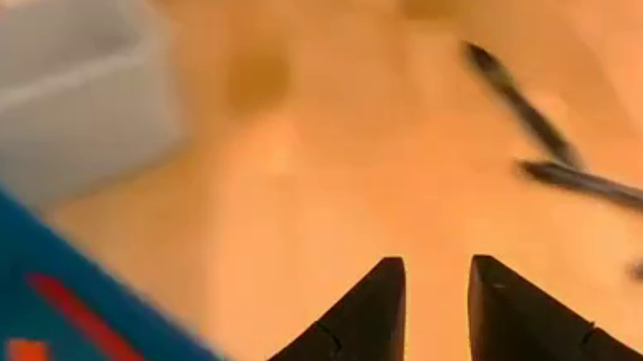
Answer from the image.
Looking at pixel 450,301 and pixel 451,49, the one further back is pixel 451,49.
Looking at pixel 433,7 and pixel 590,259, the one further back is pixel 433,7.
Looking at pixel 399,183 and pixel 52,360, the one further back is pixel 399,183.
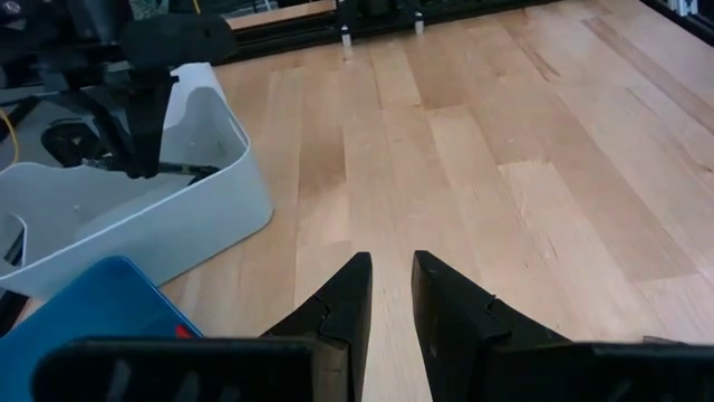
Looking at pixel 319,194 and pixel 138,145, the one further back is pixel 319,194.
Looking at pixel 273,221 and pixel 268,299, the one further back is pixel 273,221.
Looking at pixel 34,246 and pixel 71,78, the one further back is pixel 34,246.
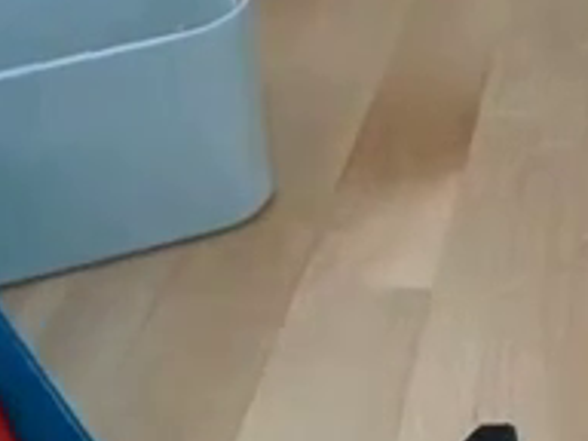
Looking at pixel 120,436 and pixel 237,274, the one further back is pixel 237,274.
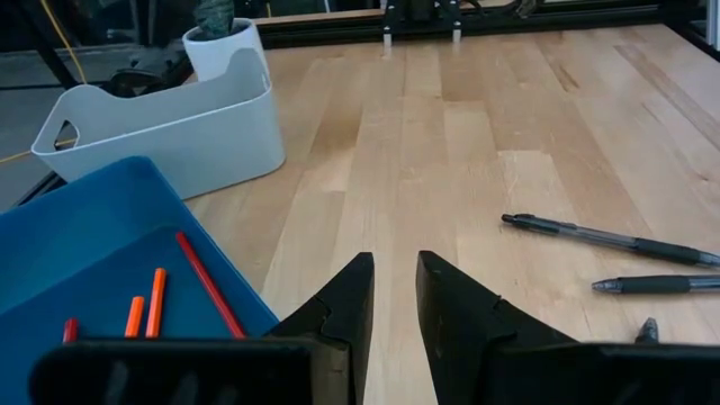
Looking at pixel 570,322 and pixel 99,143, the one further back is pixel 99,143.
